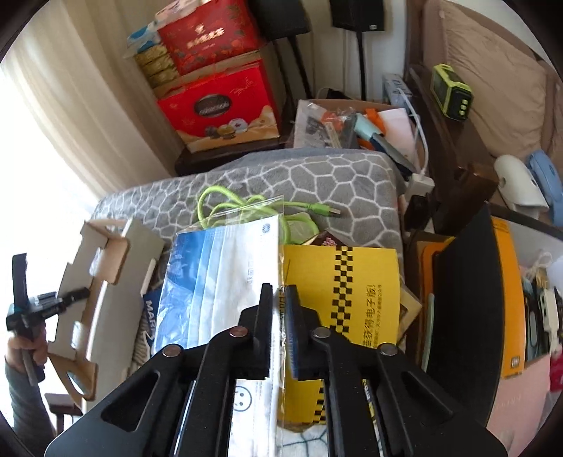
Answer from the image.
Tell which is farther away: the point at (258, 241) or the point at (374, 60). point at (374, 60)
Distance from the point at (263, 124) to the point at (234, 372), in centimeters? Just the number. 64
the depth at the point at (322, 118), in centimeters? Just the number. 56
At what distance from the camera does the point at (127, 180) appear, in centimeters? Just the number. 53
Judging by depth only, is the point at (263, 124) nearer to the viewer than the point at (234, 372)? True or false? false
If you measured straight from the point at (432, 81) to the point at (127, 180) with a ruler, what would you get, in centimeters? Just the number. 90
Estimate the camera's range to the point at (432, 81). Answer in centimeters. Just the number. 33
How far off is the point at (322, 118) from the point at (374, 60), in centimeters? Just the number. 48
